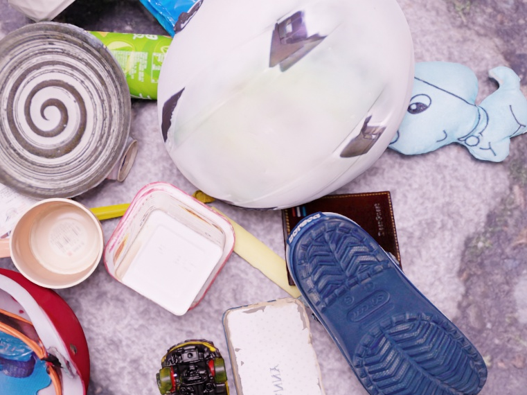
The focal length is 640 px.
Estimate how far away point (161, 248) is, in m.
0.566
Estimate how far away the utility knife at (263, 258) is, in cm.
68.4
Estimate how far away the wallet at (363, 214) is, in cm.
67.5
